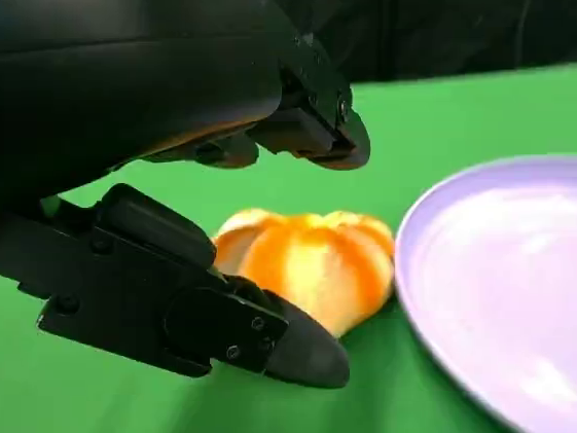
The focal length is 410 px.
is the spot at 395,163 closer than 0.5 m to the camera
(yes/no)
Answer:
Yes.
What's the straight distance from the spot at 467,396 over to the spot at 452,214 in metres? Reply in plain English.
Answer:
0.114 m
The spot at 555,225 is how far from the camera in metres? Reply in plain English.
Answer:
Close to 0.239 m.
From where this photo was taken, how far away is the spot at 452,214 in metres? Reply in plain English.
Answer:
That's 0.251 m.
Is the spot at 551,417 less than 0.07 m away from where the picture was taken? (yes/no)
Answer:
No.
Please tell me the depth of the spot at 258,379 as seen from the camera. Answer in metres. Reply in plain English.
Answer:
The depth is 0.193 m.
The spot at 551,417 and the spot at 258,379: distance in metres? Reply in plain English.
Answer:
approx 0.123 m
